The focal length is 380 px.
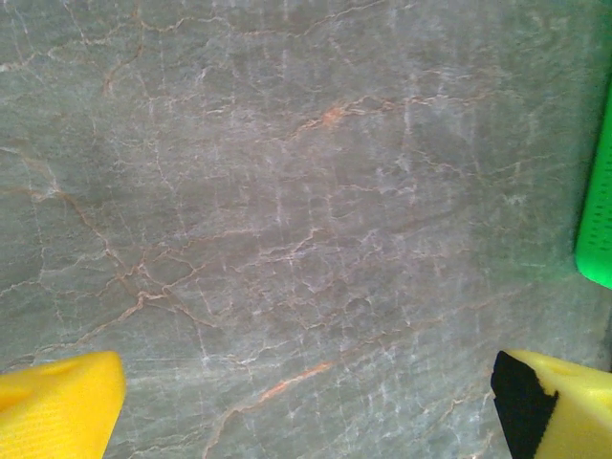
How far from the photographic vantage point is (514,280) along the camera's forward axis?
1.164 ft

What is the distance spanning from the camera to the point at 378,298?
10.82 inches

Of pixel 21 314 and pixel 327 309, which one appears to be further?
pixel 327 309

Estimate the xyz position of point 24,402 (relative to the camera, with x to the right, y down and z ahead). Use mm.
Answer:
(-51, 32, 69)

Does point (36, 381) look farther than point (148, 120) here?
No

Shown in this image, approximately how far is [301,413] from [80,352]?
0.147m

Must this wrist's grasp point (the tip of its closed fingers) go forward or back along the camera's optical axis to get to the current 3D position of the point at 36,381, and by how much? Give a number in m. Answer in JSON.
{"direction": "back", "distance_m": 0.018}

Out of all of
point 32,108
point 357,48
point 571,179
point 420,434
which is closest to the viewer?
point 32,108

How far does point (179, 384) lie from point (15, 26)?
7.44 inches

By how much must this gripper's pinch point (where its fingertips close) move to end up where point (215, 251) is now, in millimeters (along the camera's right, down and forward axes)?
(-49, -23, 118)

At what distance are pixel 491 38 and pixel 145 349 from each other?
1.069ft

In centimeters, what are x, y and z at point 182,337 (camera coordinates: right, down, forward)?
(-6.7, 6.0, 21.0)

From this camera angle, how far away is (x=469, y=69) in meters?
0.283

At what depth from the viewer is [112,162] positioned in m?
0.180

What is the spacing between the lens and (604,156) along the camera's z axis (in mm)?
370

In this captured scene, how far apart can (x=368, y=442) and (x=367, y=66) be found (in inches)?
10.93

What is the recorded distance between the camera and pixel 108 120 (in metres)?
0.176

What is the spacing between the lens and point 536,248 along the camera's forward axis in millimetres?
364

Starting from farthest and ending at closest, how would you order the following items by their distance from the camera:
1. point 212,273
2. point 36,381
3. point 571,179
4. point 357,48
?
point 571,179 → point 357,48 → point 212,273 → point 36,381

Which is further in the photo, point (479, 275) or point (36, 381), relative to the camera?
point (479, 275)

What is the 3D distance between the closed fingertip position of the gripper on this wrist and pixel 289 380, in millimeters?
169

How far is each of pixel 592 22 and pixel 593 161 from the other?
0.432 feet

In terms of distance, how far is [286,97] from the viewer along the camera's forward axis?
0.710ft

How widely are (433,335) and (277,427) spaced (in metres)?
0.146

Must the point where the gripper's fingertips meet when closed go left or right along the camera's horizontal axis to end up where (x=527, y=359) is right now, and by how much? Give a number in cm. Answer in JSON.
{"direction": "right", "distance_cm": 4.8}

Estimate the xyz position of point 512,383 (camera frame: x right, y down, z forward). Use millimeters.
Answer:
(48, 35, 84)

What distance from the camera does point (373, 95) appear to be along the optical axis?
24.5cm
